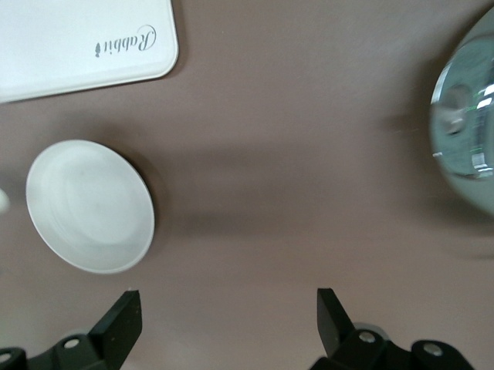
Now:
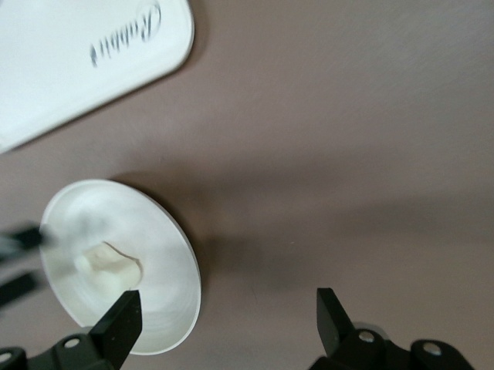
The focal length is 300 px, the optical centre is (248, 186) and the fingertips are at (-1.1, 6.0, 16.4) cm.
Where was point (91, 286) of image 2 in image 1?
[69, 226]
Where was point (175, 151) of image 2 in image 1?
[150, 131]
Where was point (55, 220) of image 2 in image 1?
[42, 166]
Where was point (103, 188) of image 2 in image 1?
[89, 147]
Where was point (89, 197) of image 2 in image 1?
[75, 152]
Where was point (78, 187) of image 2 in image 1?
[68, 144]
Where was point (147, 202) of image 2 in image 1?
[124, 164]
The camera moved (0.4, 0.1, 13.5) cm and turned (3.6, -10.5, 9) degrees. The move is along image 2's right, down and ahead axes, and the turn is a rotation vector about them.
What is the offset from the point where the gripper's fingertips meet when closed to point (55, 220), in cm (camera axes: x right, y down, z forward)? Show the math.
In image 1: (42, 166)
Lens distortion: small
With the camera's turn undone = (42, 166) rotated by (-3.6, 10.5, -9) degrees = (115, 211)
Parallax in x = 115 − 55 = 60 px
Pixels from centre = 115 − 248 = -133 px
Depth = (focal length × move right − pixels from centre × move ahead) / parallax = (300 × 0.4 − (-133) × 13.5) / 60 = (120 − (-1795.5)) / 60 = 1915.5 / 60 = 31.9 cm
Right of the camera ≈ -20.7 cm
Down from the camera ≈ 3.7 cm
From the fingertips = (right, down, depth) − fingertips = (-20.7, 3.7, 31.9) − (-1.1, 6.0, 16.4) = (-19.6, -2.3, 15.5) cm
Between the fingers? no
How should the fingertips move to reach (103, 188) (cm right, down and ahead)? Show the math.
In image 1: (89, 147)
Lens distortion: small
With the camera's turn undone = (89, 147) rotated by (-3.6, 10.5, -9) degrees = (152, 187)
Parallax in x = 152 − 103 = 49 px
Pixels from centre = 152 − 248 = -96 px
Depth = (focal length × move right − pixels from centre × move ahead) / parallax = (300 × 0.4 − (-96) × 13.5) / 49 = (120 − (-1296)) / 49 = 1416 / 49 = 28.9 cm
Right of the camera = (x − centre x) × depth / focal length = (103 − 248) × 28.9 / 300 = -14.0 cm
Down from the camera = (y − centre y) × depth / focal length = (188 − 186) × 28.9 / 300 = 0.2 cm
From the fingertips = (right, down, depth) − fingertips = (-14.0, 0.2, 28.9) − (-1.1, 6.0, 16.4) = (-12.9, -5.8, 12.5) cm
Between the fingers? no
